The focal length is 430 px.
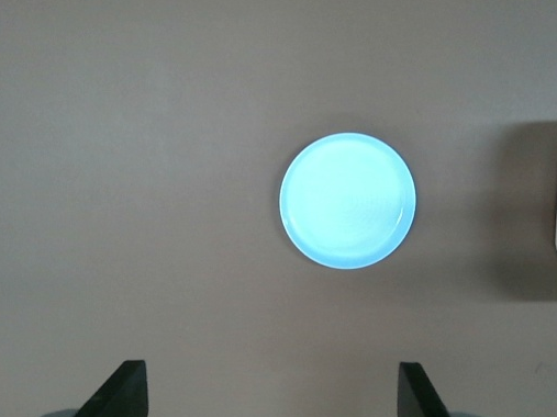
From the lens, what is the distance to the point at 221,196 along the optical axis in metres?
0.605

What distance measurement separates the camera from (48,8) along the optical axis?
591 mm

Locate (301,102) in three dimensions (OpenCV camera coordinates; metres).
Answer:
(0.032, -0.145, 0.589)

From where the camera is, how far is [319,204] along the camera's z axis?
59.6 centimetres

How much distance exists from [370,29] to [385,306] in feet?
1.274

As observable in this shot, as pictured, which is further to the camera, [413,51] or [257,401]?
[257,401]

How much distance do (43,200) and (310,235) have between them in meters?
0.381

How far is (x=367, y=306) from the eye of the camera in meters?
0.611

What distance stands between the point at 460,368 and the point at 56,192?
0.641 meters

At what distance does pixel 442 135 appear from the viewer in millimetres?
585

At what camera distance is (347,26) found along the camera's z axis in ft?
1.893

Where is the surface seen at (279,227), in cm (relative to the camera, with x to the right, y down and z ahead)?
(0.2, 2.8, 60.6)

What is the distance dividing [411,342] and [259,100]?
0.413m

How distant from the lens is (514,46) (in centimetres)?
57.0

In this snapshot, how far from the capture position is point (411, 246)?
1.972 feet

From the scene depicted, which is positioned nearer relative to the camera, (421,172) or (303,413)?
(421,172)

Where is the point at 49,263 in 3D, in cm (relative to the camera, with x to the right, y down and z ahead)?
(-32.9, 8.0, 62.4)

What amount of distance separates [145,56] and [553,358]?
2.403 feet

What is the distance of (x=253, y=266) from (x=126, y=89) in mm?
299

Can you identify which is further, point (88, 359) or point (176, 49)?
point (88, 359)

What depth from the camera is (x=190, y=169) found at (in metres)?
0.603
